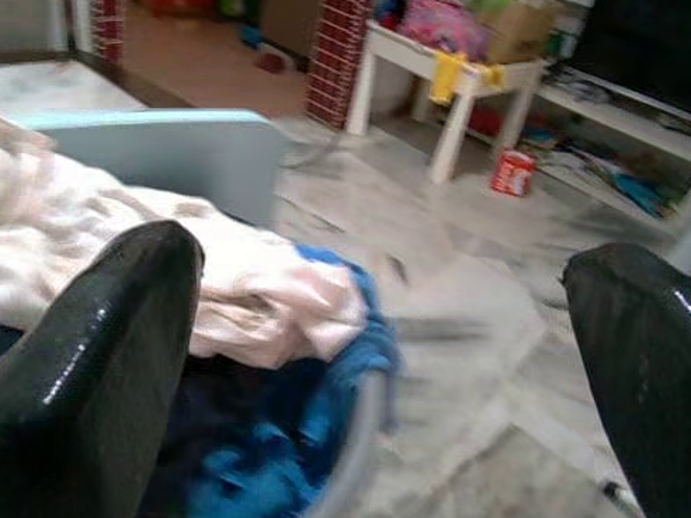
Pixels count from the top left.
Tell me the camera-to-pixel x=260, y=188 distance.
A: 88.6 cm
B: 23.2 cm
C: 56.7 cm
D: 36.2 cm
C: 56.7 cm
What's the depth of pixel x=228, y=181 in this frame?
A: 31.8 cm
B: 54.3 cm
B: 54.3 cm
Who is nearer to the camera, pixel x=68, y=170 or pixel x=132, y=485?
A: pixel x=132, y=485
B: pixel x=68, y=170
A: pixel x=132, y=485
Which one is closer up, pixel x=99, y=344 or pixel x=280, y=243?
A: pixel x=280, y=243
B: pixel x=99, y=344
B: pixel x=99, y=344
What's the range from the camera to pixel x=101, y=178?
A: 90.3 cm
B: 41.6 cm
B: 41.6 cm
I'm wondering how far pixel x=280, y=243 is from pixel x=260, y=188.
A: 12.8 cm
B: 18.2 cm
B: 18.2 cm
